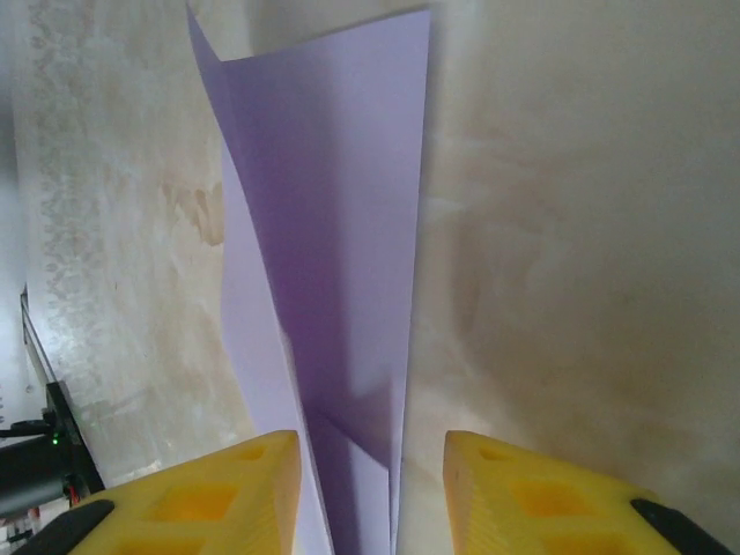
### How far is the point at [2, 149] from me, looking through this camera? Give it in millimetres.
About 570 mm.

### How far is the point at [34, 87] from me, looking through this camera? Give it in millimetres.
About 408 mm.

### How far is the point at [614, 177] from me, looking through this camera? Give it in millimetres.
About 72 mm.

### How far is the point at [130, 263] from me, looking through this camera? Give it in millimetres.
About 259 mm.

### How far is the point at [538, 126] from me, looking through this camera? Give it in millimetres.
About 80 mm.

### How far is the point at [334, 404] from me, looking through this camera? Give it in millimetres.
About 127 mm.

